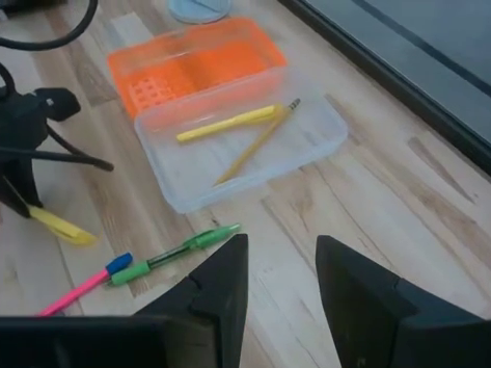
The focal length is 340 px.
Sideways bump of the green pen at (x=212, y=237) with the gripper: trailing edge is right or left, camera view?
right
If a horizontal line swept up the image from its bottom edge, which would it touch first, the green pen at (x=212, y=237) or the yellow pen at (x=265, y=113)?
the green pen
